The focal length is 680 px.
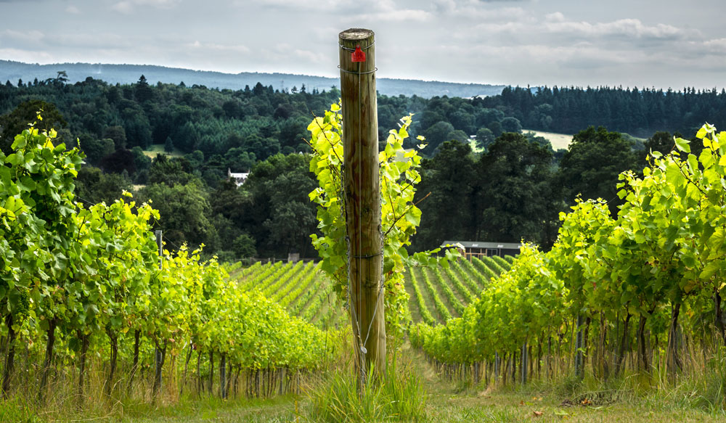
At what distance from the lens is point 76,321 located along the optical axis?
7191 millimetres

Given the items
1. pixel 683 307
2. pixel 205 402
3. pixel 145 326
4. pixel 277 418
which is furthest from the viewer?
pixel 205 402

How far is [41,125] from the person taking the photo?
45.9m

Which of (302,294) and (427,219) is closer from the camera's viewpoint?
(302,294)

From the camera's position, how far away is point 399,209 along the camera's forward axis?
609cm

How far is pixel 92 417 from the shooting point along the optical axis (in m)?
6.48

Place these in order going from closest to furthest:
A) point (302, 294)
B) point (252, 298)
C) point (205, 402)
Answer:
1. point (205, 402)
2. point (252, 298)
3. point (302, 294)

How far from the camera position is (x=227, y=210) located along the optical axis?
74.6 metres

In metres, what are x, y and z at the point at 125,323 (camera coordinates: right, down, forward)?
(-2.91, 1.37, 8.36)

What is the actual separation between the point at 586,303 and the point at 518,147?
61.7 m

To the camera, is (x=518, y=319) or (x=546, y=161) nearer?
(x=518, y=319)

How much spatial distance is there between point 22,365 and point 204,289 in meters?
5.75

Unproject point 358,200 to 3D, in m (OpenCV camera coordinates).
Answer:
(-0.04, -0.08, 5.16)

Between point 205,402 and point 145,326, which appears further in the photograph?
point 205,402

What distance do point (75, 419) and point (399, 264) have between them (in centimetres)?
328

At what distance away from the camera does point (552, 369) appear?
11.6 m

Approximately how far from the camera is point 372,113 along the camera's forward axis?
4.99 m

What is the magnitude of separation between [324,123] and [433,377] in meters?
24.0

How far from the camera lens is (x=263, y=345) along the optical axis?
16125 millimetres

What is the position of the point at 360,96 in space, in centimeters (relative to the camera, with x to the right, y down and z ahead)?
(-2, -83, 494)

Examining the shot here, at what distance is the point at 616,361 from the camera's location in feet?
26.8

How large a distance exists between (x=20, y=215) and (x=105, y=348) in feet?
21.5

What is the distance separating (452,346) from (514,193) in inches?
1904
